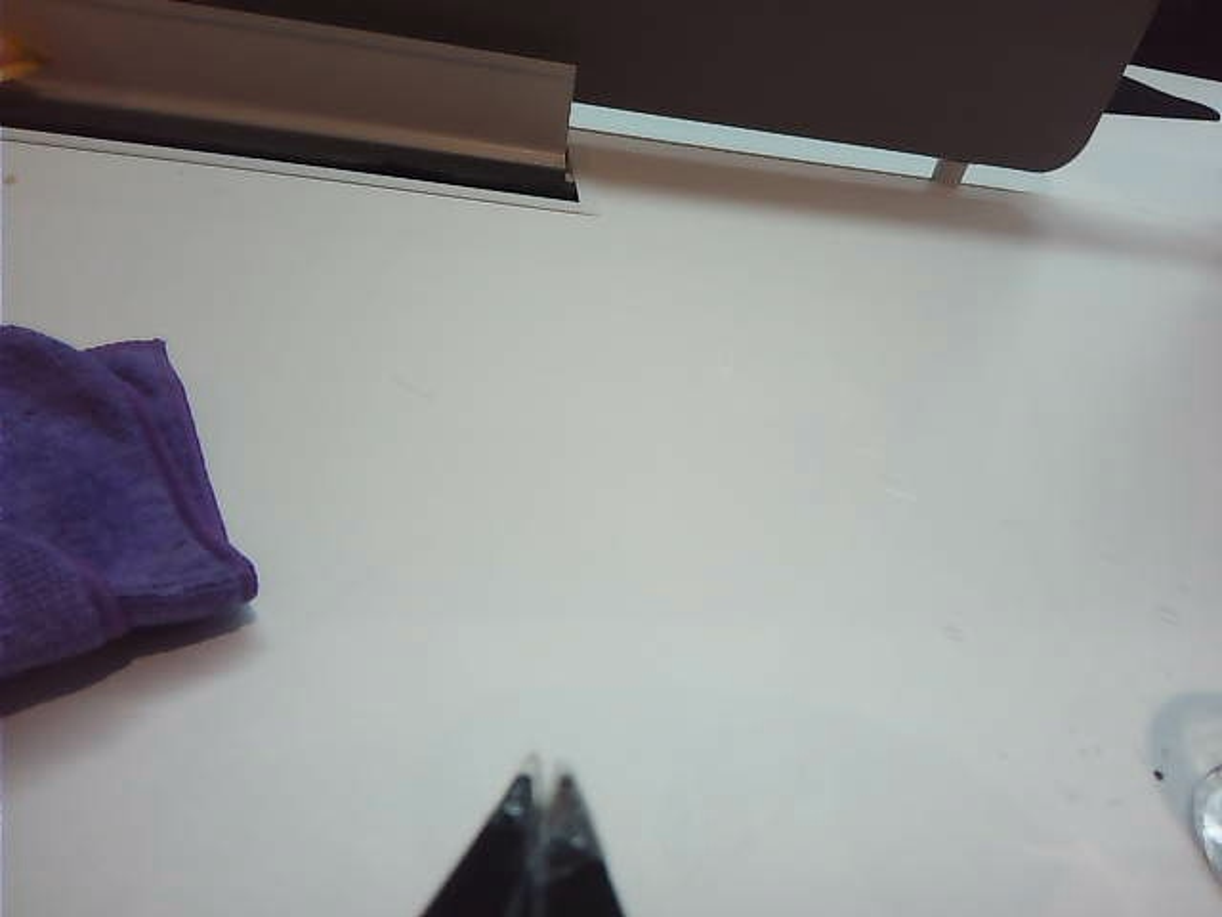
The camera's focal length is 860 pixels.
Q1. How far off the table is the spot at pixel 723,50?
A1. 0.07 m.

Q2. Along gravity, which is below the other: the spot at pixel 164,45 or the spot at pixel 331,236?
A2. The spot at pixel 331,236.

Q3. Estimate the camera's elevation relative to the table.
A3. 0.21 m.

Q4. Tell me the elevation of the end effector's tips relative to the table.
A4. 0.12 m.

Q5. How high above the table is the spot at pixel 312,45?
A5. 0.04 m.

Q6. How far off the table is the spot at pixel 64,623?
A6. 0.03 m.

